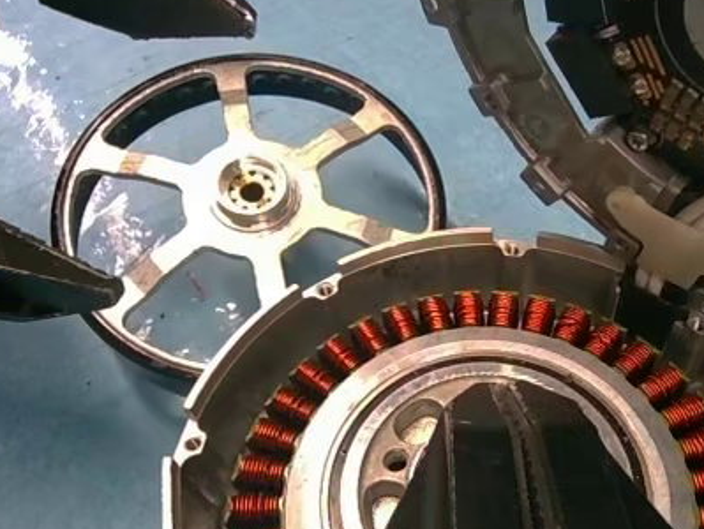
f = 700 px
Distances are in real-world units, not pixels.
[INFO] straight-line distance the spot at pixel [581, 503] to the spot at pixel [567, 367]: 49 mm
[INFO] lens-to-spot at pixel [567, 367] distance: 114 mm
[INFO] camera depth of the spot at pixel [431, 180]: 168 mm
